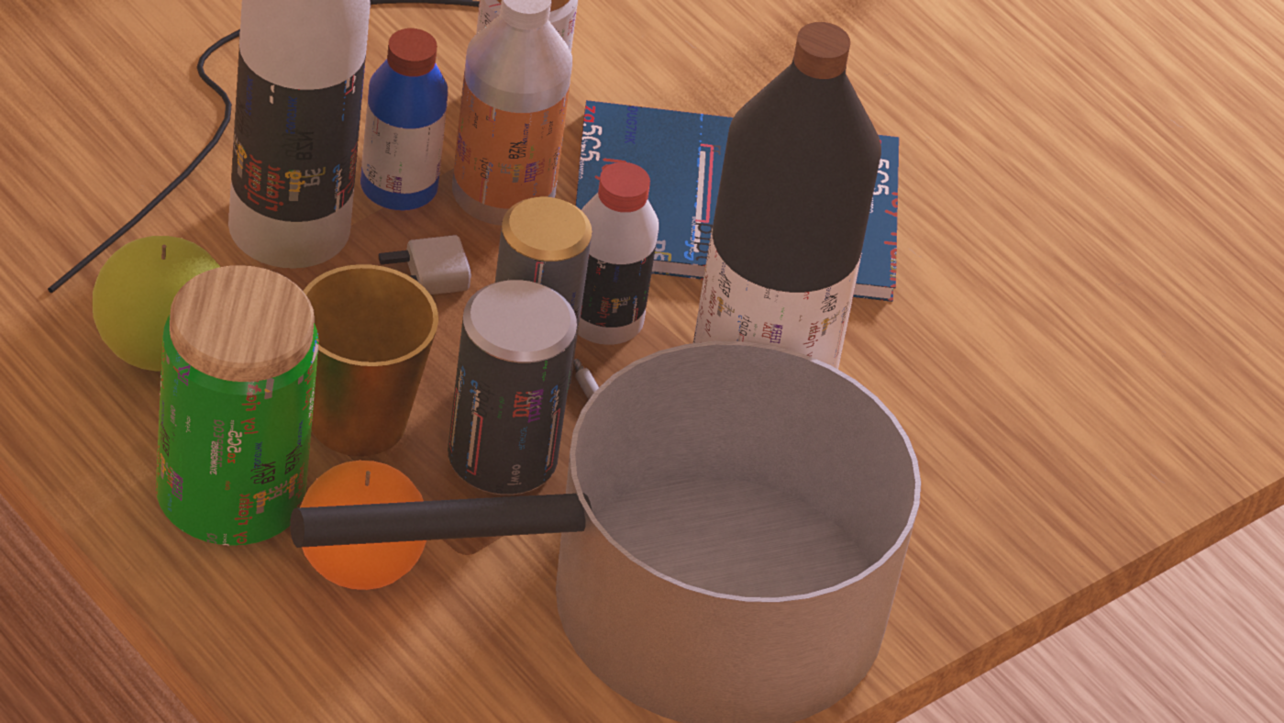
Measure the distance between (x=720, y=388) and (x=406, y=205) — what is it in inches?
11.45

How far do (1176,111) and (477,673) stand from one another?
2.266ft

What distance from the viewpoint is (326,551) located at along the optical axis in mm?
2569

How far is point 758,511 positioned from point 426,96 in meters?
0.335

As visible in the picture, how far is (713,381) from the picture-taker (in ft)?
8.653

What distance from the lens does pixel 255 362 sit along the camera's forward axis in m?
2.514

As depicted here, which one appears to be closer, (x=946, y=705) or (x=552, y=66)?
(x=552, y=66)

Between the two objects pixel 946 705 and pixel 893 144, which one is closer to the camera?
pixel 893 144

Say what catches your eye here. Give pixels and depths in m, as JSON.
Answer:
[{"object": "plug", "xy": [584, 379], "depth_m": 2.733}, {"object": "pot", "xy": [712, 514], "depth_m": 2.674}]

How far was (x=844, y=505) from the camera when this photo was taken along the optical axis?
266.5 cm

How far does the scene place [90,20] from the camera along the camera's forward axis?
292.1 centimetres

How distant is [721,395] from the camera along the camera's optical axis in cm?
264.6

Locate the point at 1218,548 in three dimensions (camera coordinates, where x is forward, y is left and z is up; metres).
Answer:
(3.605, -0.461, -0.149)

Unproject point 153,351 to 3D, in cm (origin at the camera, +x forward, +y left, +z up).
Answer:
(266.9, 28.9, 0.6)

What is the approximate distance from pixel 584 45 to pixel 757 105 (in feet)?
1.390

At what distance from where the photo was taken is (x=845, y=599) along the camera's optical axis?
2508 mm

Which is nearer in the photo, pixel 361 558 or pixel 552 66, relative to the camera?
pixel 361 558

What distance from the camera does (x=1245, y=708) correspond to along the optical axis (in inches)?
137.43
